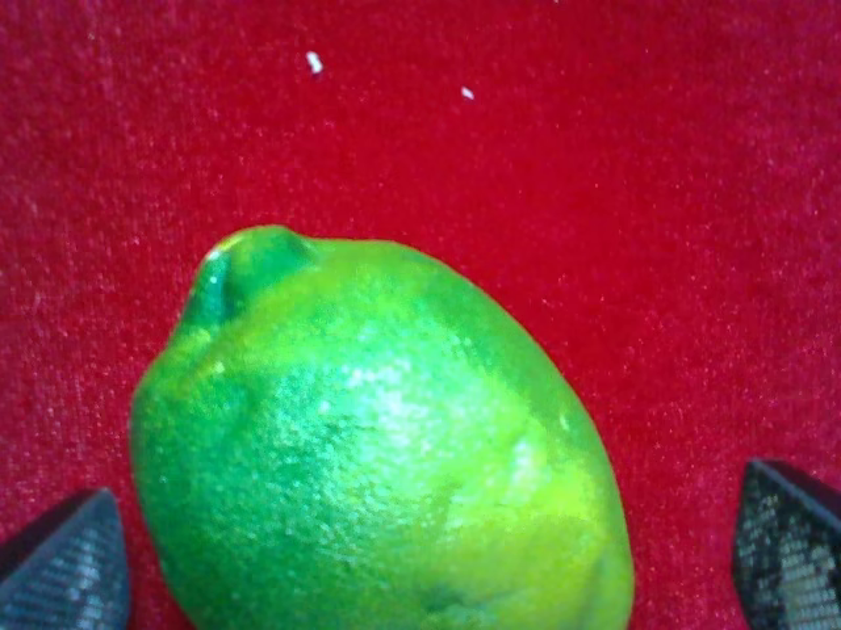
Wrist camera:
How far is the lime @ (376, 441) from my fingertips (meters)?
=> 0.034
